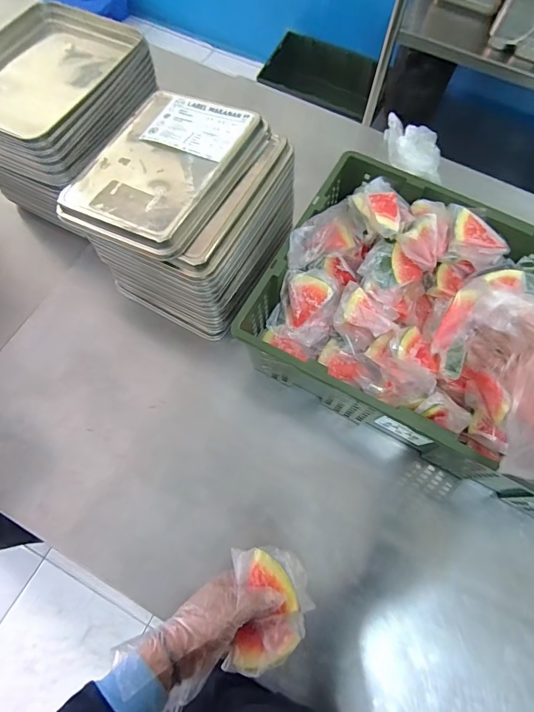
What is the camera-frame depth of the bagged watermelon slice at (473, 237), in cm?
64.2
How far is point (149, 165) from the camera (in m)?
0.594
